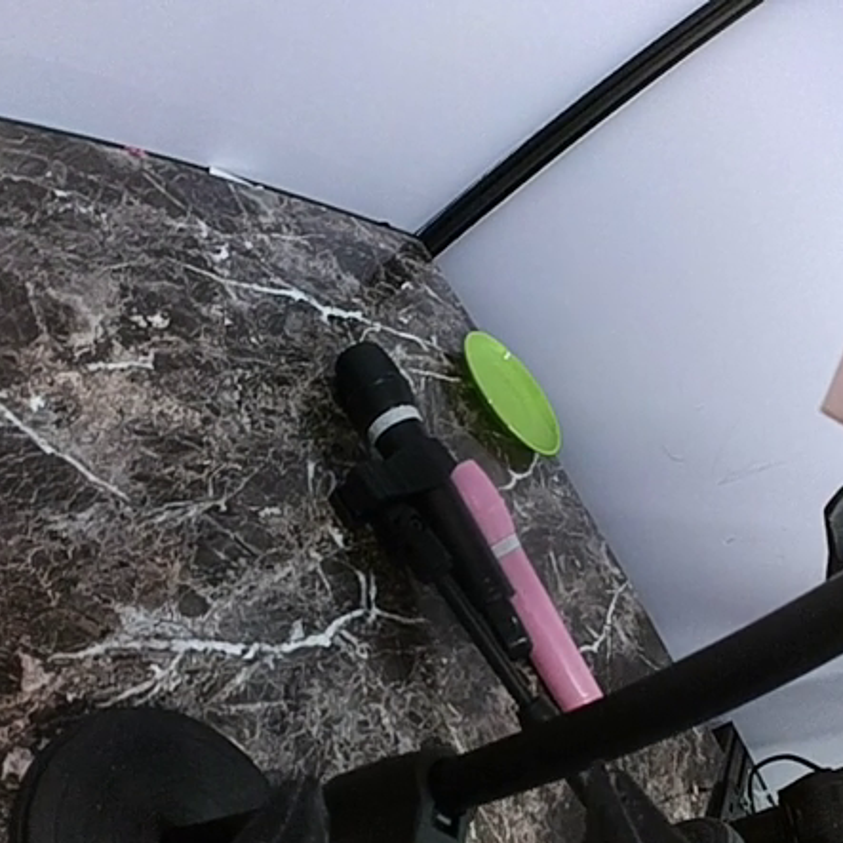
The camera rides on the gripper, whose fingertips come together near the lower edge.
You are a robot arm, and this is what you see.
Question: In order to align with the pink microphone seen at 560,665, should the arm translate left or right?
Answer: Right.

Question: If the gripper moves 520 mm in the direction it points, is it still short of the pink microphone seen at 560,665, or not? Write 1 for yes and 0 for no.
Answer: 0

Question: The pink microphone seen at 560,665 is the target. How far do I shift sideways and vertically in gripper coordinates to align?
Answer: Right by 79 mm, down by 220 mm.

